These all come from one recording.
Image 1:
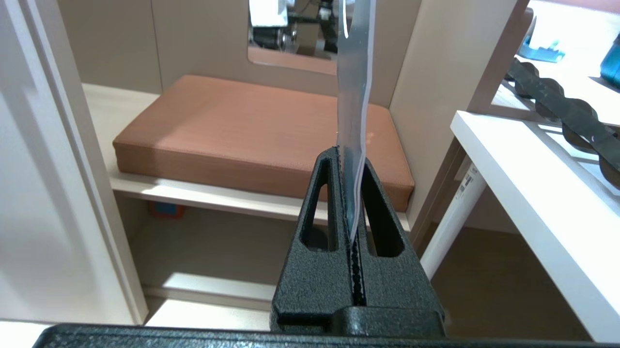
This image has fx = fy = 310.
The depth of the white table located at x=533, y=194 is 35.6 cm.
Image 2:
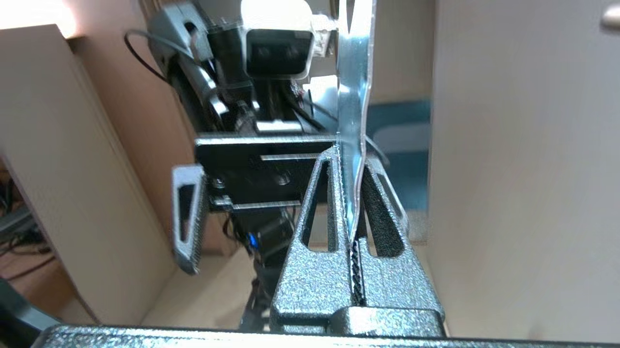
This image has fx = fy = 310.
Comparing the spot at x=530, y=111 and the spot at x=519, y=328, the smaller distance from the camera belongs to the spot at x=530, y=111.
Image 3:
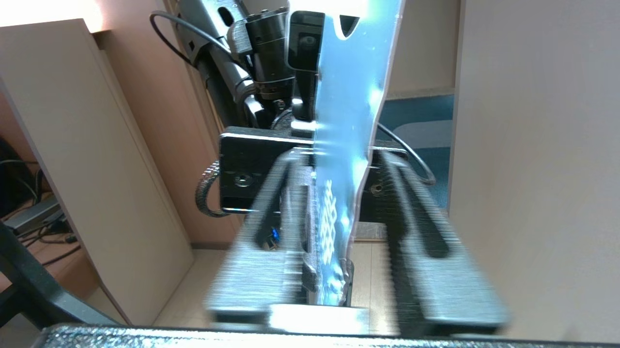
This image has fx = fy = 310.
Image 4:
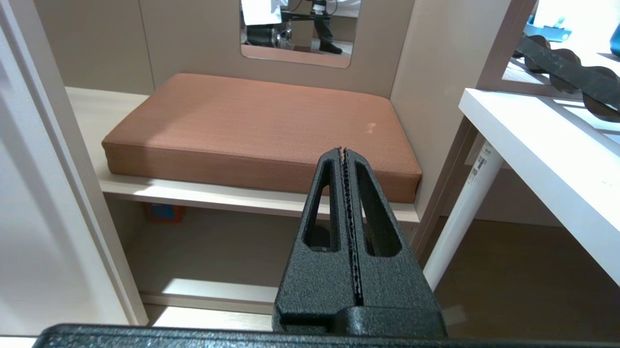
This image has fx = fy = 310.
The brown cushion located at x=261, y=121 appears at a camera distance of 76.5 cm.
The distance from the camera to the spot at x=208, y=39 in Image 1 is 94.9 cm.
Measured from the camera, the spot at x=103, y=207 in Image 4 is 60.0 cm away.
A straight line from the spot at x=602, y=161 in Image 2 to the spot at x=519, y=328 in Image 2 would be 36.4 cm long.
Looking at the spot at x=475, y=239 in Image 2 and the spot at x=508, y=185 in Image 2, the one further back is the spot at x=475, y=239 in Image 2.
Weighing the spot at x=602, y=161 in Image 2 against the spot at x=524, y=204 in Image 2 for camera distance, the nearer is the spot at x=602, y=161 in Image 2.
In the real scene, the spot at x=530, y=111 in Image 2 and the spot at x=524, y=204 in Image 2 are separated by 14.8 cm, point to point.
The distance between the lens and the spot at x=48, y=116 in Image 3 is 86.4 cm.
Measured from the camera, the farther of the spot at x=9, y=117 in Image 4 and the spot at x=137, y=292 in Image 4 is the spot at x=137, y=292 in Image 4.
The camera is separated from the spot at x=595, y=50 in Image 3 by 37.2 cm.
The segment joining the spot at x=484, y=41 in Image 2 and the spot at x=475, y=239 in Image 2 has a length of 43.2 cm.
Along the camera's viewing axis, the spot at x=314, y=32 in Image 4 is 92.1 cm out.
